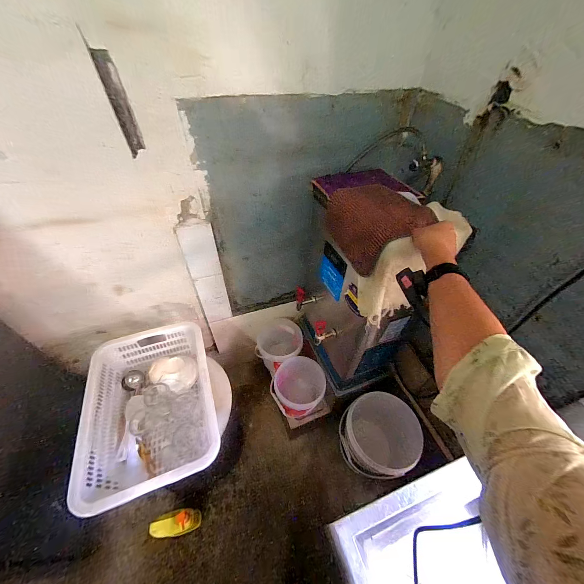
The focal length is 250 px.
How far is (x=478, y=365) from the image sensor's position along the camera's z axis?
26.4 cm

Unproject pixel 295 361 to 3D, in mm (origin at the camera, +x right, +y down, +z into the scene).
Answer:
(17, 349, 1252)

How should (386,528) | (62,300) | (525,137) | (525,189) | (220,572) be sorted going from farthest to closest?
(220,572), (62,300), (525,189), (525,137), (386,528)

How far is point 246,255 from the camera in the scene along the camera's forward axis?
109.2 centimetres

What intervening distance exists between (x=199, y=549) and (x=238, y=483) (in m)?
0.27

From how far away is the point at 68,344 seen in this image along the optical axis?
1.10 metres

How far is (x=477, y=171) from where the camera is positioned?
2.529ft

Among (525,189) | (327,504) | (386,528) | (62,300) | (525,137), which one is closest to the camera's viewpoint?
(386,528)

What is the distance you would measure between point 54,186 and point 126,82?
0.37m

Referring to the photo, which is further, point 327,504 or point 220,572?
point 327,504

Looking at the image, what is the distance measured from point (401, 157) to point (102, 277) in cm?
121.3

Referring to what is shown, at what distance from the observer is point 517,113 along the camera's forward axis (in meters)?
0.63

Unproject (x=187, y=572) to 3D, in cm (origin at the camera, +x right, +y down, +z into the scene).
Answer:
(-44.2, 118.8, 105.2)

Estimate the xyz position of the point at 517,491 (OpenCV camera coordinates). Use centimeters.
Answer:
(16.3, 14.4, 18.0)

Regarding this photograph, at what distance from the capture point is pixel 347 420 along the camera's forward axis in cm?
114.5

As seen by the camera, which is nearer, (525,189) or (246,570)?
(525,189)

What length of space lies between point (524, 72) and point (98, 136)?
1084 mm

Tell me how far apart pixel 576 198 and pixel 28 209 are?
1.48 meters

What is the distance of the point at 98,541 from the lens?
3.589ft

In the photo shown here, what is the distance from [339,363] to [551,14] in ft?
3.56

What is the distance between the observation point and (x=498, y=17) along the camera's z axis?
0.63 m

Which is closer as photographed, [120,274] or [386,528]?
[386,528]

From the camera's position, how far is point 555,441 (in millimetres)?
190
